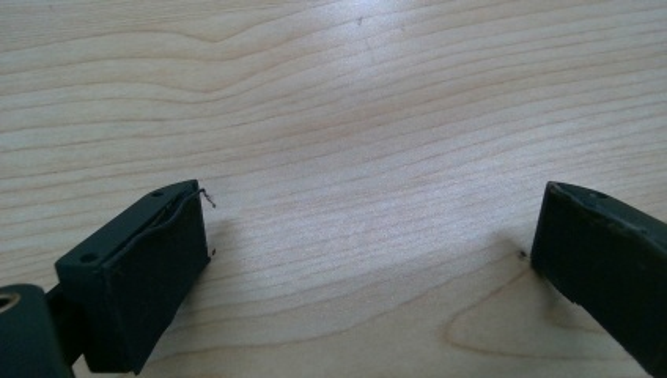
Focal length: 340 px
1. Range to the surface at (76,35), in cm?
13.5
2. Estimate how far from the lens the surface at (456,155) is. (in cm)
11.0
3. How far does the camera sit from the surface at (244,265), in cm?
9.7
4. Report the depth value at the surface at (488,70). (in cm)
12.5
